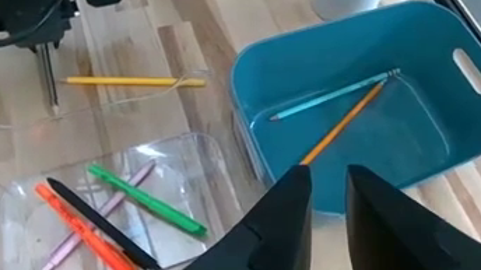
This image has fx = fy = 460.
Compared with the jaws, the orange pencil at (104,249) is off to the left.
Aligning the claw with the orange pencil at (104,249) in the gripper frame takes 0.195 metres to the left and 0.231 metres down.
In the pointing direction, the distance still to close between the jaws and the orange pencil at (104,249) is 0.269 metres.
